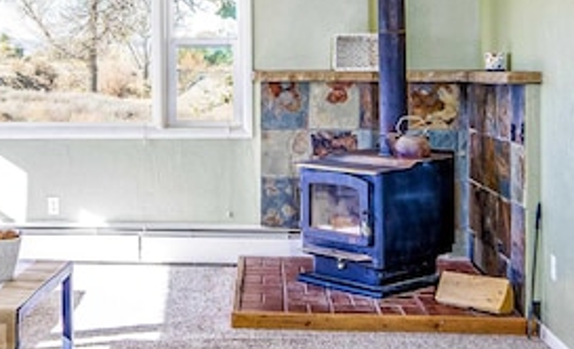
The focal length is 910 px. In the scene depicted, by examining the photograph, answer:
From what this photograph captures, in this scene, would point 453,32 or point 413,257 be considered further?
point 453,32

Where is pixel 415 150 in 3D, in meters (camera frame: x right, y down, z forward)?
(0.72, -0.14, 5.46)

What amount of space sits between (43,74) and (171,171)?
3.83 feet

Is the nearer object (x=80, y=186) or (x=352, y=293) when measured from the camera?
(x=352, y=293)

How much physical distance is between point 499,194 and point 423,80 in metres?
0.90

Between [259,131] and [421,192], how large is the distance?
4.61 ft

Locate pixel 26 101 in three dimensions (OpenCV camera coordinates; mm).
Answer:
(-1870, -524, 6362)

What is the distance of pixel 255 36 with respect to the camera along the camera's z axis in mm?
6291

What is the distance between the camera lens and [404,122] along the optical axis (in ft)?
19.1

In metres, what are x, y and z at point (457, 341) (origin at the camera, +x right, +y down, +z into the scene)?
(0.83, 0.83, 4.73)

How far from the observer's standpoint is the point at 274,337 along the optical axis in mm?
4661

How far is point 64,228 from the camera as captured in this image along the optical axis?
20.5 ft

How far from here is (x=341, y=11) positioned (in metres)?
6.31

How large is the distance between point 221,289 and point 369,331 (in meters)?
1.14

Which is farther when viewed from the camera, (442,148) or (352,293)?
(442,148)

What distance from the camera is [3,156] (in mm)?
6265

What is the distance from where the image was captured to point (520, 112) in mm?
4973

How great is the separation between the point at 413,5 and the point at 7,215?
3.17 meters

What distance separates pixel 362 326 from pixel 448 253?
1.38 meters

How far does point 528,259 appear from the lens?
16.2ft

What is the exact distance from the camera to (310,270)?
579 centimetres
